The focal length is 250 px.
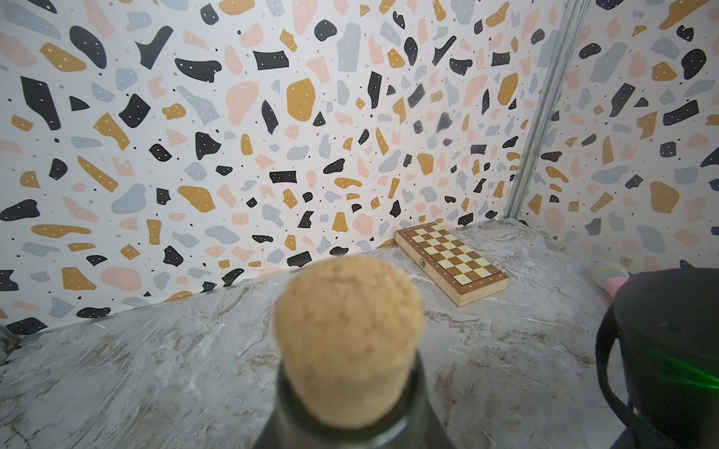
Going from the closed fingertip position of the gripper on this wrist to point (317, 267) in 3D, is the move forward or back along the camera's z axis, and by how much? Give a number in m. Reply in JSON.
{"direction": "back", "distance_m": 0.027}

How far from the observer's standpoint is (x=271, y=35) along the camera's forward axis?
404 mm

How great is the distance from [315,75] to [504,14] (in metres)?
0.42

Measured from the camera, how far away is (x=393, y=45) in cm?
47.5

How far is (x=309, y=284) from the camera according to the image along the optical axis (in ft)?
0.21

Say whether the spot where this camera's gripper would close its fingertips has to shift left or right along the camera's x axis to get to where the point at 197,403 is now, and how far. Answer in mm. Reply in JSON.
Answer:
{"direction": "left", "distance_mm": 216}

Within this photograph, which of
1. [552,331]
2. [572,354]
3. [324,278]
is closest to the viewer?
[324,278]

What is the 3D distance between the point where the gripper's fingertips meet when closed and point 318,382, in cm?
4.9

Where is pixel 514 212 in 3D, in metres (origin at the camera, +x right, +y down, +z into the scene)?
(0.503, -0.062, 0.793)

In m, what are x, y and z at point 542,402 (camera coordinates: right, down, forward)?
(0.258, 0.216, 0.344)

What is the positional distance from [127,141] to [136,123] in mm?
31

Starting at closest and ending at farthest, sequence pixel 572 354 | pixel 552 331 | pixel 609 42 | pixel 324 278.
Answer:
pixel 324 278
pixel 572 354
pixel 552 331
pixel 609 42

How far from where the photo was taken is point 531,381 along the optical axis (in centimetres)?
36.7

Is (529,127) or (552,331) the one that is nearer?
(552,331)

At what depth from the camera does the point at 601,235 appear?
608 millimetres

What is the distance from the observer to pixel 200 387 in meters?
0.36

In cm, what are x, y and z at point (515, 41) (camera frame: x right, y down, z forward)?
(35.8, -40.1, 56.0)

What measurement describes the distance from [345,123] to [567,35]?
556 mm

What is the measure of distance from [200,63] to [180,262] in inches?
13.48

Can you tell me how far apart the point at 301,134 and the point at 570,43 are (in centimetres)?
65.3

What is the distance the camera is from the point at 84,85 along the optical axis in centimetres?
35.1

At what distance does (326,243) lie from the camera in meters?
0.62

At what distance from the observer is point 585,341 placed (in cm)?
42.0

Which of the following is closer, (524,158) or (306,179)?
(306,179)

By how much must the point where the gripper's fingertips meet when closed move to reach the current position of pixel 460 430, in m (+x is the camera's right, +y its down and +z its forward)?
(0.134, 0.183, 0.223)

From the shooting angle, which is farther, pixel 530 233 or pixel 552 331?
pixel 530 233

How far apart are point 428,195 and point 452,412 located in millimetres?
464
